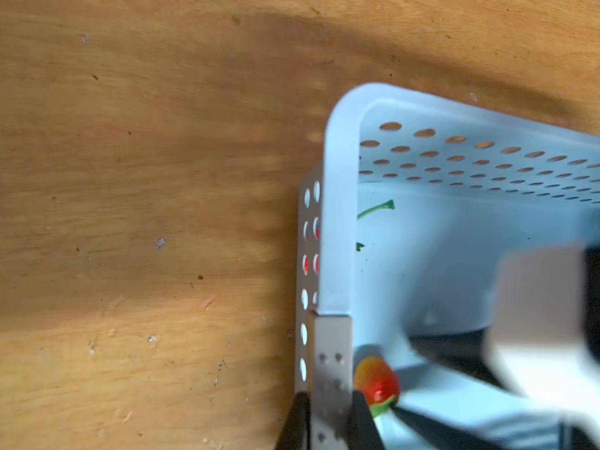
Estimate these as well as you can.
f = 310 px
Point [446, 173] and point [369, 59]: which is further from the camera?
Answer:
point [369, 59]
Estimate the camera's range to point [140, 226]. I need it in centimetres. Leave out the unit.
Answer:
15.2
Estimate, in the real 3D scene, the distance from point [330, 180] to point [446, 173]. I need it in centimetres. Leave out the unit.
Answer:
10.0
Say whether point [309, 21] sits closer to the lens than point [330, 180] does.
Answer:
no
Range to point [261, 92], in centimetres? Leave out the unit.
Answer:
17.7
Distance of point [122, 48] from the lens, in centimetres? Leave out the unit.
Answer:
15.8
